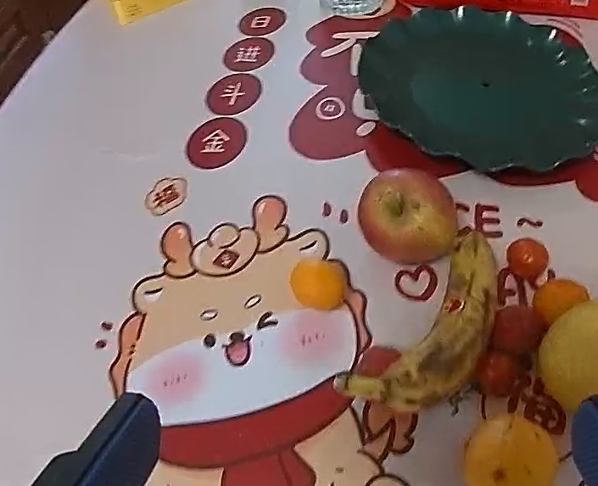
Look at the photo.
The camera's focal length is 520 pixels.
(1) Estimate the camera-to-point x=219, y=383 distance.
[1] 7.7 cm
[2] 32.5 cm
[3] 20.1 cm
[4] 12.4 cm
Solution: [2] 32.5 cm
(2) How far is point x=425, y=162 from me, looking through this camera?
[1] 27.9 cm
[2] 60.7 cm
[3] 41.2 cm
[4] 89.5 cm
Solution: [3] 41.2 cm
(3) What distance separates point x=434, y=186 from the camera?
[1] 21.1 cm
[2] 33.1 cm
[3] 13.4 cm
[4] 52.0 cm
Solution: [2] 33.1 cm
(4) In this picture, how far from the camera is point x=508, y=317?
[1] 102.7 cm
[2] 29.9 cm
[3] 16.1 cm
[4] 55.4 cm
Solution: [2] 29.9 cm
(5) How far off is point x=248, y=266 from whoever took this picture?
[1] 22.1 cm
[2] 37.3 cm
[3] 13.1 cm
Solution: [2] 37.3 cm
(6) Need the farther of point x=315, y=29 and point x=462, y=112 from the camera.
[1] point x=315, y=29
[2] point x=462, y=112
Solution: [1] point x=315, y=29
